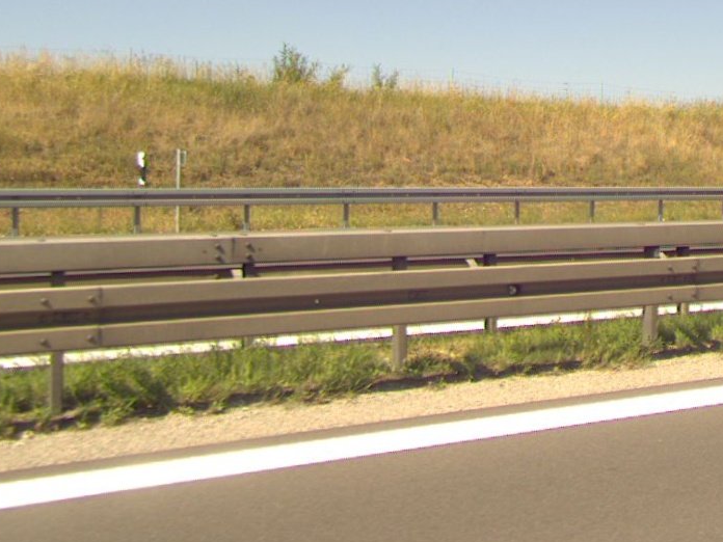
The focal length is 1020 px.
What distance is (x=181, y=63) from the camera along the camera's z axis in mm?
26552

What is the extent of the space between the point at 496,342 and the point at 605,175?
20.5 meters

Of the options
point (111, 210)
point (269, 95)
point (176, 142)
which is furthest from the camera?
point (269, 95)

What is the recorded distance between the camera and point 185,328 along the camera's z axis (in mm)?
5735

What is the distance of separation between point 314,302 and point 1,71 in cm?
2022

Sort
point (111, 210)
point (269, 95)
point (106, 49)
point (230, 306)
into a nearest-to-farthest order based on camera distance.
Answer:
1. point (230, 306)
2. point (111, 210)
3. point (269, 95)
4. point (106, 49)

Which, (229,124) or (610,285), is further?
(229,124)

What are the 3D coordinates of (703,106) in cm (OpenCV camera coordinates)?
(1103, -504, 3163)

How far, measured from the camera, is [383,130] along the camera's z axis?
25.6 m

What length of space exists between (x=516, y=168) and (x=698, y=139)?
6972 millimetres

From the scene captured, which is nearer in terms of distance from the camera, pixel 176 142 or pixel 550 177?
pixel 176 142

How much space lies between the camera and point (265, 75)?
29.6m

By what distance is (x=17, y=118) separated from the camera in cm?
2251

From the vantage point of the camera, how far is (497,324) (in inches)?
325

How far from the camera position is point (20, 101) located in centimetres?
2316

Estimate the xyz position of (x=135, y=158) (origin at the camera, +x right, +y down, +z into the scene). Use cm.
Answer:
(-472, -234, 2249)

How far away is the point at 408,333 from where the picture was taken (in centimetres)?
804

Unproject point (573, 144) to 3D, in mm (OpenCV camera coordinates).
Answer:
(5795, -3278, 27253)

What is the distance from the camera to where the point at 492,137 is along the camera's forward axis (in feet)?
87.9

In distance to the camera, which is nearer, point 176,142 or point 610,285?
point 610,285

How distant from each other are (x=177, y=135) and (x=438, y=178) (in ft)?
20.4

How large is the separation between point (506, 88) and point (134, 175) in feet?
39.3

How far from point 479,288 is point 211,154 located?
17.4m
